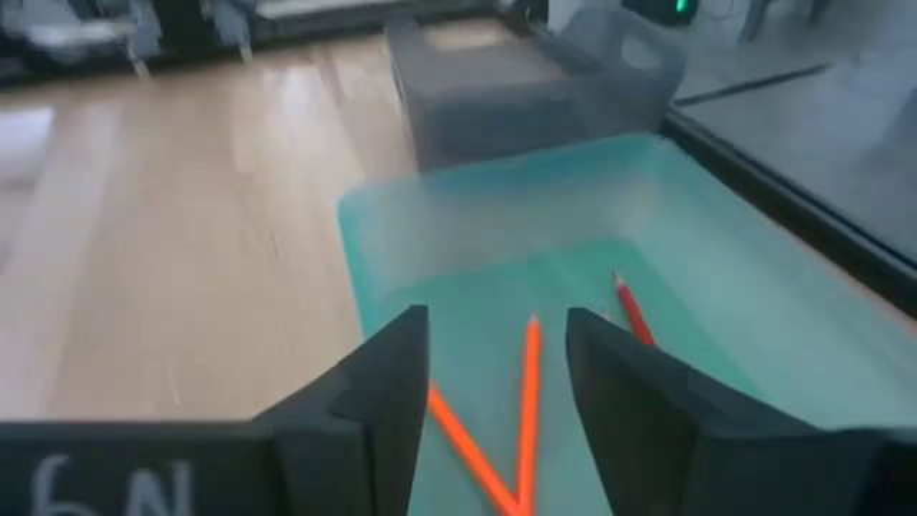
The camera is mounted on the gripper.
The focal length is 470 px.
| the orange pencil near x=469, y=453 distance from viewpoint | 0.202 meters. |
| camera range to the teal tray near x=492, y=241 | 0.276 meters. |
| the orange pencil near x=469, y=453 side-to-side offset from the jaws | Left by 0.005 meters. |
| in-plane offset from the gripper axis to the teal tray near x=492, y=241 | Right by 0.010 meters / down by 0.034 meters. |
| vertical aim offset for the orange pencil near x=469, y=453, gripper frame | Down by 0.096 meters. |
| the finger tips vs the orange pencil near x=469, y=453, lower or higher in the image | Higher. |
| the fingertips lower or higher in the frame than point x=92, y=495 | Higher. |
